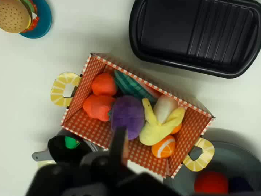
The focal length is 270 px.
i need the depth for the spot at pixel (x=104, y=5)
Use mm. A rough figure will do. 550 mm
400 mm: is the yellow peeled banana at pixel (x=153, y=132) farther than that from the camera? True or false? True
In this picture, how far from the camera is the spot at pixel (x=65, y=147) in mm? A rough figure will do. 675 mm
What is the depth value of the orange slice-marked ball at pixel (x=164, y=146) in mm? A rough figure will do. 562 mm
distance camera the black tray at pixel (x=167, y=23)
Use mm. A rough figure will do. 540 mm
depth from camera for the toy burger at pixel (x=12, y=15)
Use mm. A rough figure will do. 521 mm
